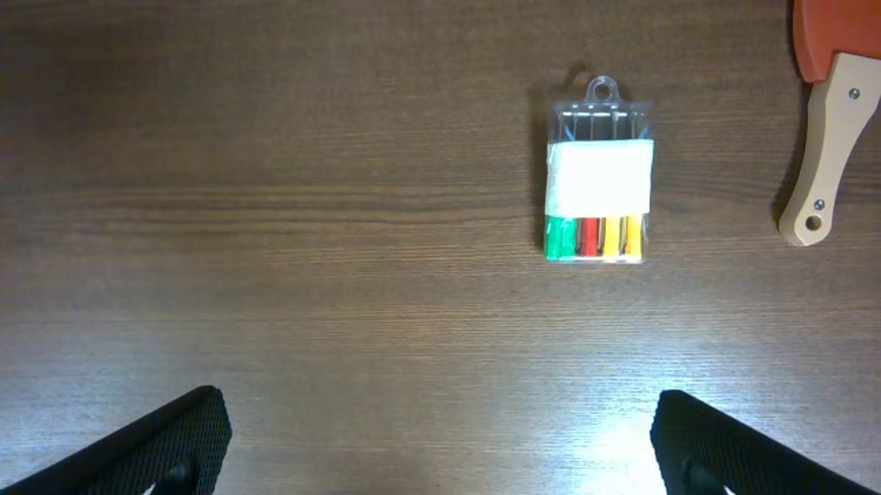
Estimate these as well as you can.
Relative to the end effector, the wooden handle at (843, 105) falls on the right.
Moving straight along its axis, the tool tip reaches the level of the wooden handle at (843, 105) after 24.2 cm.
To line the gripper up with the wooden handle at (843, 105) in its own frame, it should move 27.3 cm right and 3.4 cm up.
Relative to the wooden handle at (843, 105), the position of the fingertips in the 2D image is lower.
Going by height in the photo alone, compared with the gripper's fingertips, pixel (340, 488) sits lower.
